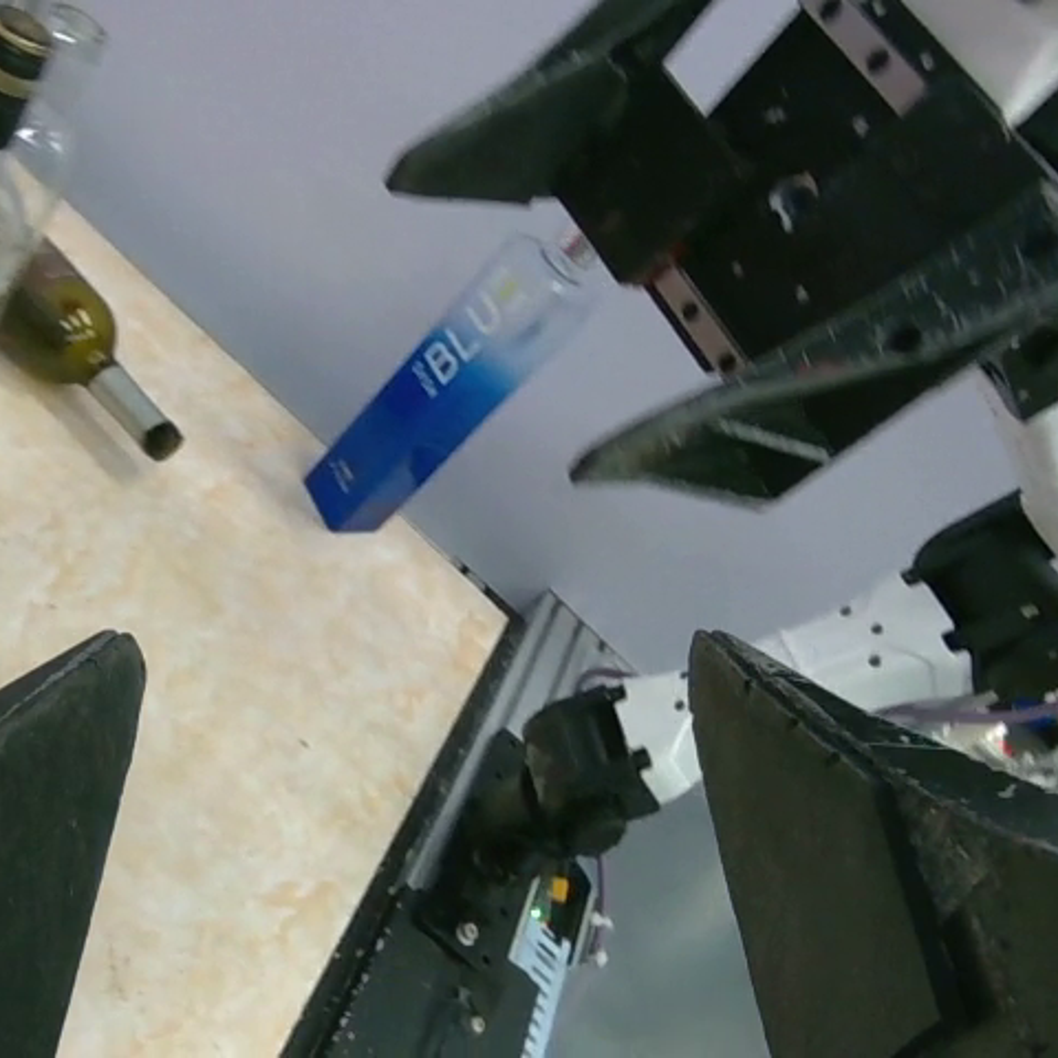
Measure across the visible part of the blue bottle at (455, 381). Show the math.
Physical size ≈ 7.4 cm
Edges: (419, 345), (489, 415)
Apparent size = √((489 - 419)² + (415 - 345)²) = 99 px
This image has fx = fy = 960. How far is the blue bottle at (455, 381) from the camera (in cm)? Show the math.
Distance = focal length × physical size / apparent size = 960 × 7.4 / 99 = 71.8 cm
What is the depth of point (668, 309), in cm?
29.1
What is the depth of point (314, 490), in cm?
79.9
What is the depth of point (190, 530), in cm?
69.0
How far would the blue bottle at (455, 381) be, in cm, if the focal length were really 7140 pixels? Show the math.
Distance = focal length × physical size / apparent size = 7140 × 7.4 / 99 = 533.7 cm
